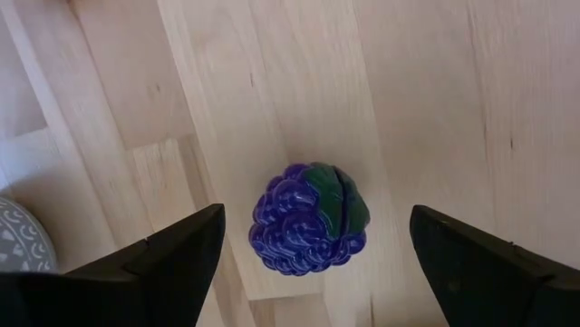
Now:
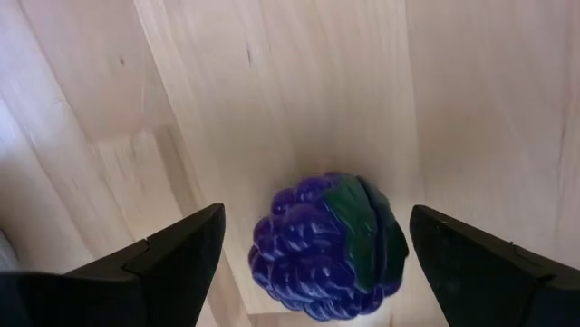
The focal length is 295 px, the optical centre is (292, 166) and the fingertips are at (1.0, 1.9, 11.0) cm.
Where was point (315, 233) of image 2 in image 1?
[297, 199]
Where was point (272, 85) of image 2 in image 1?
[268, 103]
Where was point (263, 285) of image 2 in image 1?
[259, 251]
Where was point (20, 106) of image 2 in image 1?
[77, 124]
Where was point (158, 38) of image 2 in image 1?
[186, 71]
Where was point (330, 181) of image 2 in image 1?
[309, 166]
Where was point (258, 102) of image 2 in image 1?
[258, 115]
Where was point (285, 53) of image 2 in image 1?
[278, 80]
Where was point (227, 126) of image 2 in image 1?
[234, 134]
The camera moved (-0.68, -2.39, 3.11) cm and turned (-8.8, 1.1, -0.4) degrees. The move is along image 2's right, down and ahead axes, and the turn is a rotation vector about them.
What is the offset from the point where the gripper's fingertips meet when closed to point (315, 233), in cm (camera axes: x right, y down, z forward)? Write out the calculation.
In image 1: (297, 199)
Lens distortion: small
With the camera's turn undone = (297, 199) rotated by (8.8, -1.1, 0.4) degrees = (291, 154)
Disparity in y = 154 - 233 = -79 px
Pixels from centre = 154 - 166 = -12 px
Depth = (focal length × move down - pixels from centre × move ahead) / disparity = (295 × (-2.39) - (-12) × 3.11) / (-79) = (-705.05 - (-37.32)) / (-79) = -667.73 / (-79) = 8.5 cm
Right of the camera = (x - centre x) × depth / focal length = (315 - 292) × 8.5 / 295 = 0.7 cm
Down from the camera = (y - centre y) × depth / focal length = (233 - 166) × 8.5 / 295 = 1.9 cm
From the fingertips = (right, down, depth) - fingertips = (0.7, 1.9, 8.5) - (1.0, 1.9, 11.0) = (-0.3, 0.0, -2.5) cm
Between the fingers? yes
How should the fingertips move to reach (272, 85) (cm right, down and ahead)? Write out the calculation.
In image 1: (268, 103)
Lens distortion: small
With the camera's turn undone = (268, 103) rotated by (8.8, -1.1, 0.4) degrees = (262, 53)
Disparity in y = 53 - 85 = -32 px
Pixels from centre = 53 - 166 = -113 px
Depth = (focal length × move down - pixels from centre × move ahead) / disparity = (295 × (-2.39) - (-113) × 3.11) / (-32) = (-705.05 - (-351.43)) / (-32) = -353.62 / (-32) = 11.1 cm
Right of the camera = (x - centre x) × depth / focal length = (272 - 292) × 11.1 / 295 = -0.8 cm
Down from the camera = (y - centre y) × depth / focal length = (85 - 166) × 11.1 / 295 = -3.0 cm
From the fingertips = (right, down, depth) - fingertips = (-0.8, -3.0, 11.1) - (1.0, 1.9, 11.0) = (-1.8, -4.9, 0.1) cm
Between the fingers? no
